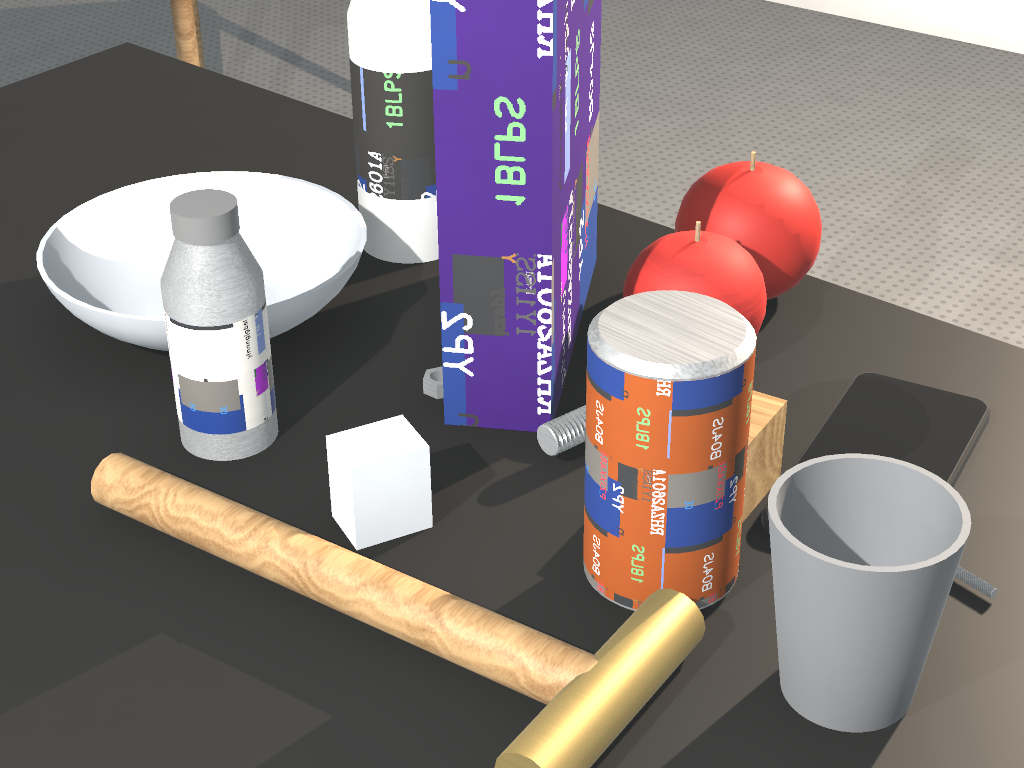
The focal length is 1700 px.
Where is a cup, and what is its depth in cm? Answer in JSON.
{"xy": [856, 611], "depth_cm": 60.3}
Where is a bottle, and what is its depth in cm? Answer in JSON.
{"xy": [217, 331], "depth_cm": 76.5}
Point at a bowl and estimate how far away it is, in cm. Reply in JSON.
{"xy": [138, 239], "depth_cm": 95.6}
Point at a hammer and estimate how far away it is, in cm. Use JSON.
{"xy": [432, 615], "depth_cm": 66.8}
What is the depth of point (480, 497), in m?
0.775
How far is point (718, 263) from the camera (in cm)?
83.2
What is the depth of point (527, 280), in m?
0.776
